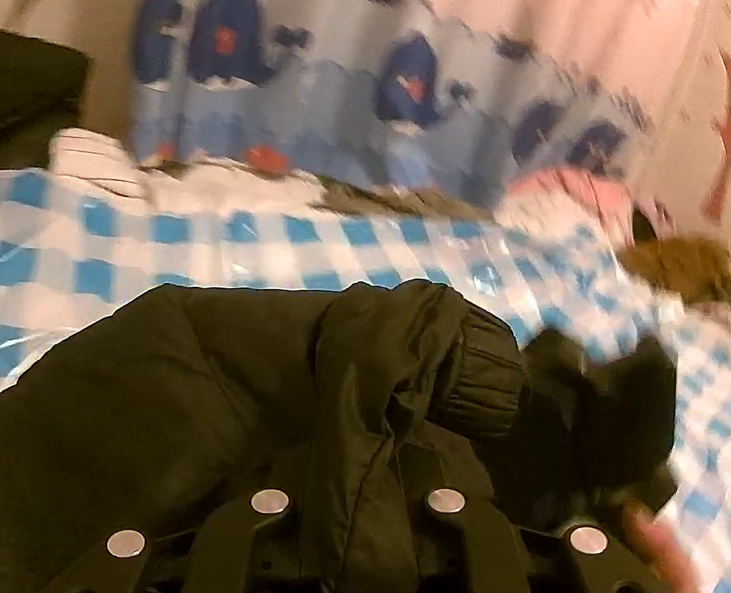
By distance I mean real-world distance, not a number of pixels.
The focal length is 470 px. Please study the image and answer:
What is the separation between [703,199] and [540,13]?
3.340 ft

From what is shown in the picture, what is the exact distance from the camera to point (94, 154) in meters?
0.595

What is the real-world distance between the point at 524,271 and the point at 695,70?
55.08 inches

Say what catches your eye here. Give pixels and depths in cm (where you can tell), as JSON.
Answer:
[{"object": "blue-and-white checked sheet", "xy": [217, 247], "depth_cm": 61.5}, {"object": "black jacket", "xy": [200, 443]}, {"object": "whale-print curtain", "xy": [352, 87], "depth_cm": 94.1}]

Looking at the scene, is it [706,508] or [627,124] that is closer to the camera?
[706,508]

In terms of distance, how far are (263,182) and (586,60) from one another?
0.988 meters

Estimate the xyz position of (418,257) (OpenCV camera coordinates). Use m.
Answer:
(0.090, -0.066, 0.783)

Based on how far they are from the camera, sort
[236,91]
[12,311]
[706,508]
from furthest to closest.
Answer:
[236,91], [706,508], [12,311]

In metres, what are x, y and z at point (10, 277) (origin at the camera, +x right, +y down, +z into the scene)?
(-0.377, -0.021, 0.389)

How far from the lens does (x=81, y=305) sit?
1.433ft

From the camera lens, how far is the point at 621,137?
55.14 inches

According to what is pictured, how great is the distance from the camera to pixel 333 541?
7.5cm

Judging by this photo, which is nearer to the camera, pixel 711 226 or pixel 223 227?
pixel 223 227

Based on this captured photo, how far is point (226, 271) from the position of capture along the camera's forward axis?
0.605 m

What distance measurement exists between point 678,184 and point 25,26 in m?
2.103

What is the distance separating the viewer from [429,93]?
964mm

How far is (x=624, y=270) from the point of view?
1119 millimetres

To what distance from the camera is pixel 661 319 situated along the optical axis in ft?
3.280
